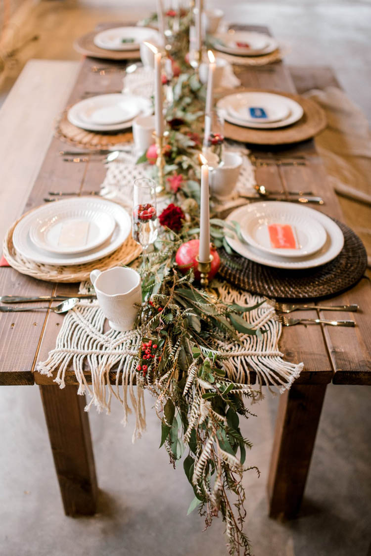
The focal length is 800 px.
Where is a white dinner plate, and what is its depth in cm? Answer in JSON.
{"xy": [77, 258], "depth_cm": 176.2}
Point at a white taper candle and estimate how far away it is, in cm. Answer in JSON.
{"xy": [204, 213], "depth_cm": 158.9}
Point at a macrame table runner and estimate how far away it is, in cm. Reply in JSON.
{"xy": [125, 347], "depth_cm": 157.5}
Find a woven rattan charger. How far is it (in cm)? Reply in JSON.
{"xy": [300, 278], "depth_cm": 174.0}
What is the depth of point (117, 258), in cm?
178.0
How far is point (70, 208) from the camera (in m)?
1.911
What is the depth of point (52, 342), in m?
1.602
